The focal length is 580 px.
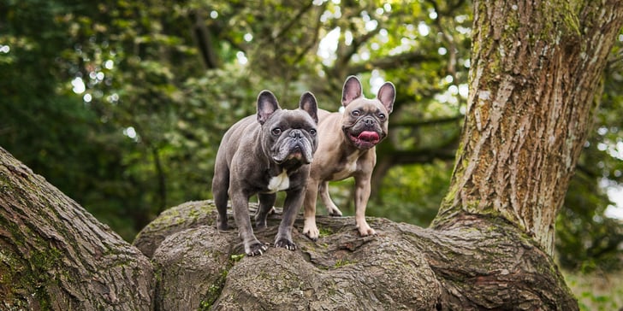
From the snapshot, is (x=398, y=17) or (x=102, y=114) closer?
(x=398, y=17)

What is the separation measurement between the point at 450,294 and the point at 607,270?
993 cm

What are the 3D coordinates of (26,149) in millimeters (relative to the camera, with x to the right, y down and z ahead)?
(-6659, -130, 13617)

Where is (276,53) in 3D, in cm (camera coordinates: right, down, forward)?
(-78, -231, 1312)

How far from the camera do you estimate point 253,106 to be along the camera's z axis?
12.7m

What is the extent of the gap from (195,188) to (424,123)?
6369 millimetres

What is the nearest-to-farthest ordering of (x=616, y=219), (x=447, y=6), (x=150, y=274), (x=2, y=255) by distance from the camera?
1. (x=2, y=255)
2. (x=150, y=274)
3. (x=447, y=6)
4. (x=616, y=219)

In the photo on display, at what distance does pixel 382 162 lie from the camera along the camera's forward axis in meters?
16.9

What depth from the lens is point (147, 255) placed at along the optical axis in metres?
6.63

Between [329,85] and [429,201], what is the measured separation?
562cm

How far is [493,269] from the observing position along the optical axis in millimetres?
5789

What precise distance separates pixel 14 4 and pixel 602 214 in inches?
609

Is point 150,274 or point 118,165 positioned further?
point 118,165

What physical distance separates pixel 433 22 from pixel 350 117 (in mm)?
6943

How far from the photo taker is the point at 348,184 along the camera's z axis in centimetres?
1490

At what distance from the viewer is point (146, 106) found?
14.9m

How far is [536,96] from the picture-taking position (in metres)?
6.50

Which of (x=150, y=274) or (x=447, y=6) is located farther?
(x=447, y=6)

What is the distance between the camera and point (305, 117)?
16.8 ft

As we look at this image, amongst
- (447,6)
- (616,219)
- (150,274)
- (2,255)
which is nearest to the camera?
(2,255)

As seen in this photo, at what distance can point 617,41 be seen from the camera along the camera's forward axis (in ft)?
30.0

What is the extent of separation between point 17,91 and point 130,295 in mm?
10107

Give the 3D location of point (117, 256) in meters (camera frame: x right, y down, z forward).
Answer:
(-1.69, 0.88, 5.08)
